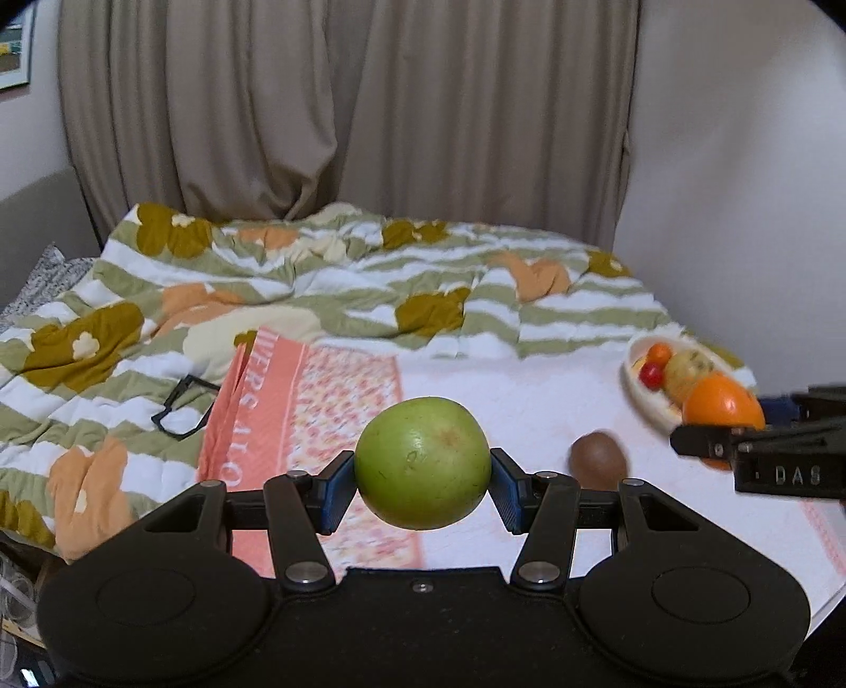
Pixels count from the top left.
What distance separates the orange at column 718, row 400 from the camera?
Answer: That's 0.167 metres.
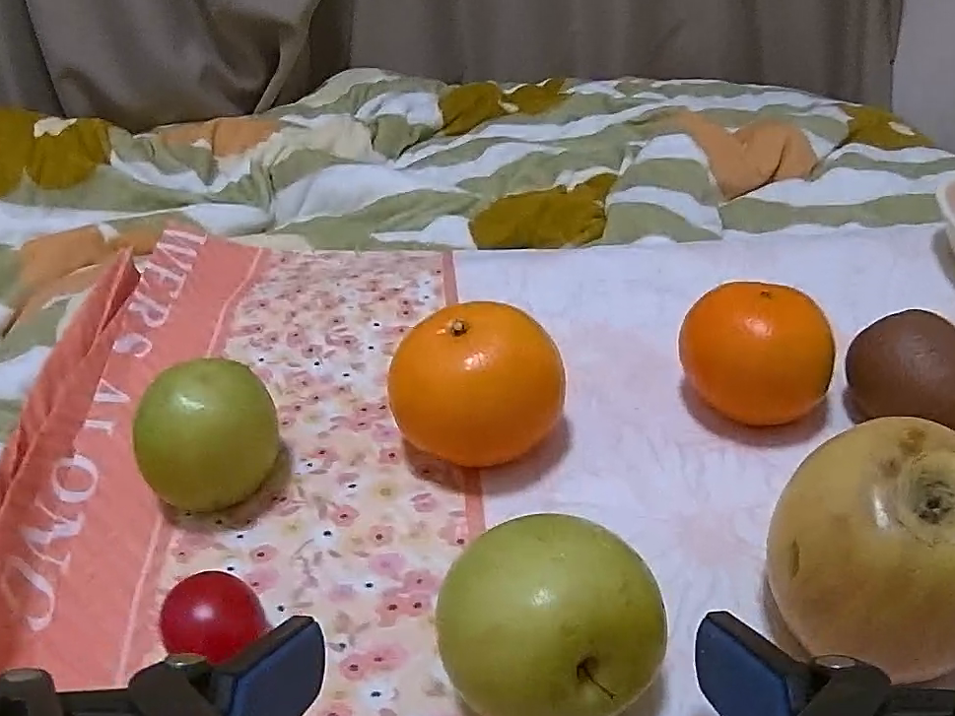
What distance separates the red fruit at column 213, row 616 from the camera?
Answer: That's 0.182 metres.
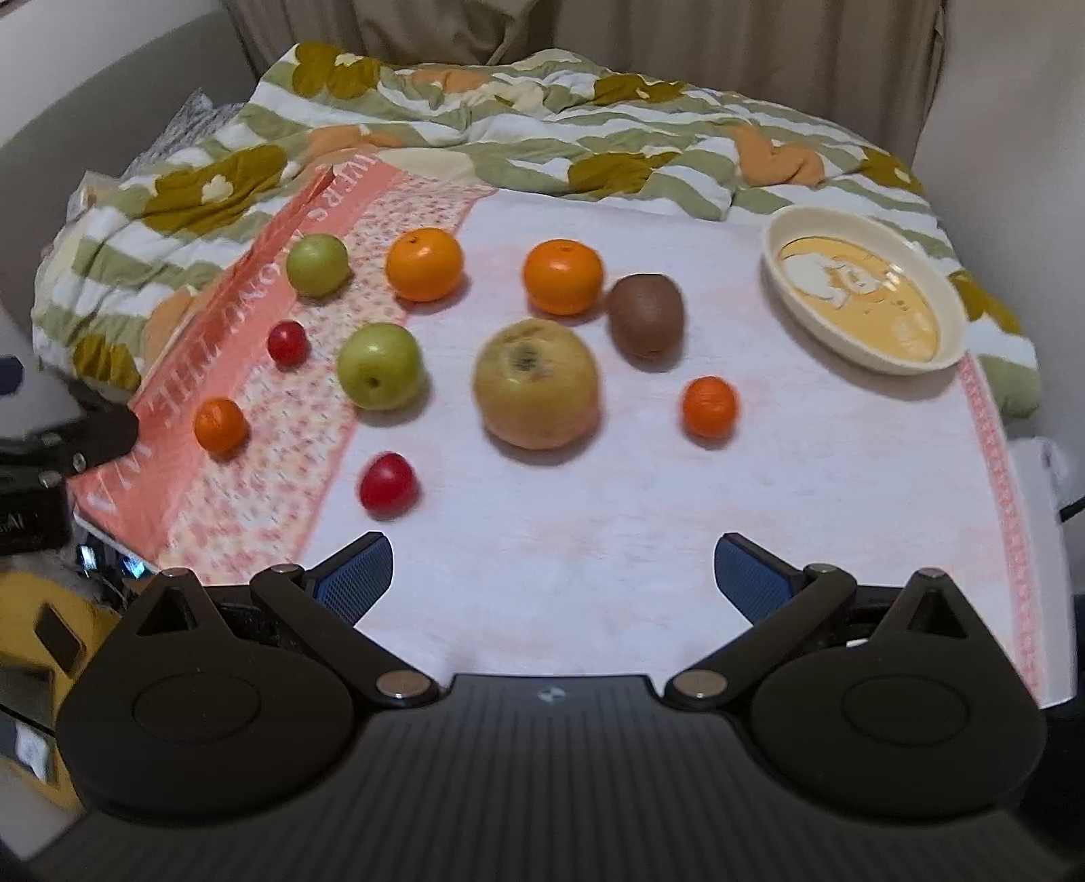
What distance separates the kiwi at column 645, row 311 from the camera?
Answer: That's 0.309 metres.
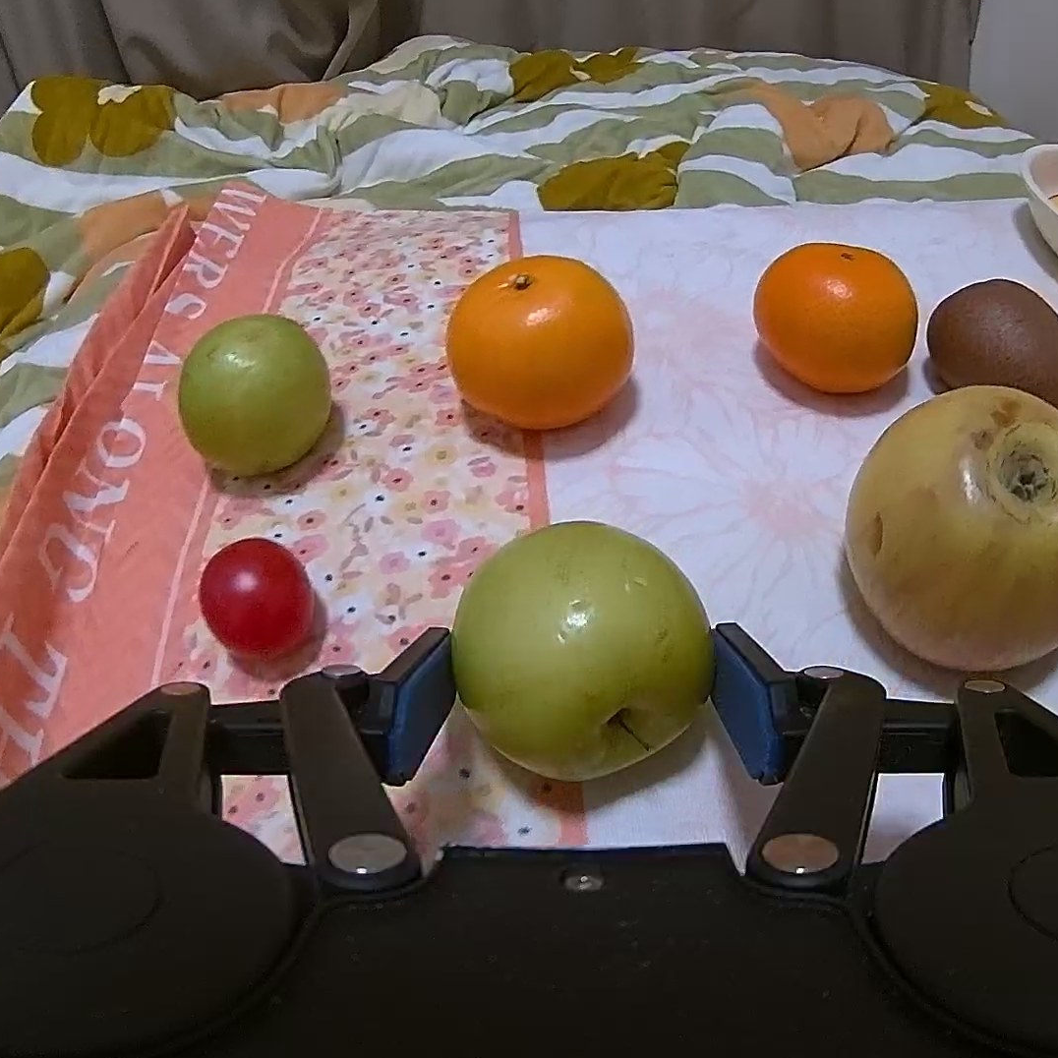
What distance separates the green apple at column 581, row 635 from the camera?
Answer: That's 0.126 metres.
